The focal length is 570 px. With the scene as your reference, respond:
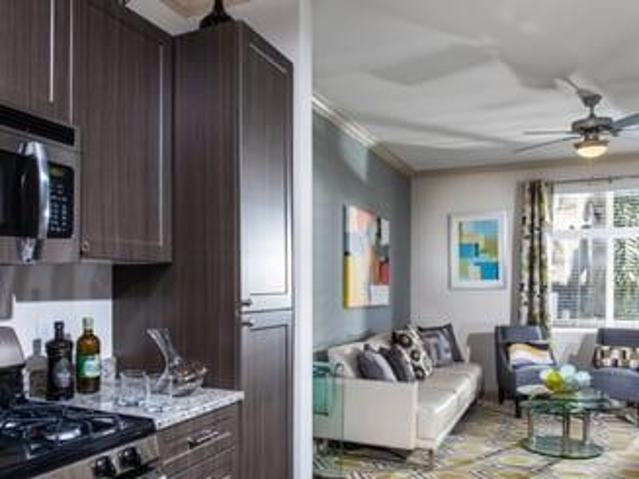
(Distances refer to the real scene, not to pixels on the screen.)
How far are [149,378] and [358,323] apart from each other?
348 cm

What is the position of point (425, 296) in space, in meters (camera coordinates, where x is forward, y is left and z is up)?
(7.06, -1.31, -0.73)

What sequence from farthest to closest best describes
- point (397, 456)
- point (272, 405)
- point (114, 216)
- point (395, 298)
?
point (395, 298) → point (397, 456) → point (272, 405) → point (114, 216)

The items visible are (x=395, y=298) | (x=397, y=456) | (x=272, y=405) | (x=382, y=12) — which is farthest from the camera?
(x=395, y=298)

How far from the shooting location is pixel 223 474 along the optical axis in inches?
78.6

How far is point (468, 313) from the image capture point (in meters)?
6.83

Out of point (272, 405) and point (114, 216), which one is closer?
point (114, 216)

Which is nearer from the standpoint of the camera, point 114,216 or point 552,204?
point 114,216

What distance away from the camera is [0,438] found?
4.64ft

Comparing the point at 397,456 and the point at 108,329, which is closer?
the point at 108,329

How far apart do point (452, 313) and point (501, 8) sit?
4.35m

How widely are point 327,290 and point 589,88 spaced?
2491mm

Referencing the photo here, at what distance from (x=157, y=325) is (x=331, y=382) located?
74.9 inches

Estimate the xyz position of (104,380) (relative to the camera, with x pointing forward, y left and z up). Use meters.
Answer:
(2.23, 0.87, -0.57)

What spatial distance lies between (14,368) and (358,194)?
4.06 meters

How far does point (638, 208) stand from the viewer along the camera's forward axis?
6357 millimetres

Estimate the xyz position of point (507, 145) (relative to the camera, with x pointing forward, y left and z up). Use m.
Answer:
(5.96, -1.91, 0.93)

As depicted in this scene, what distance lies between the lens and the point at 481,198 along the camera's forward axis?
693 centimetres

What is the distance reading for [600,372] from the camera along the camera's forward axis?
5332 millimetres

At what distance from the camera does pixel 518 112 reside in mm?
4935

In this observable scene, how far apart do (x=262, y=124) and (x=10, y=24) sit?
992mm

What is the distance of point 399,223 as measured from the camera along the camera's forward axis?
22.2 feet

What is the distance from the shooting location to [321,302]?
461 cm
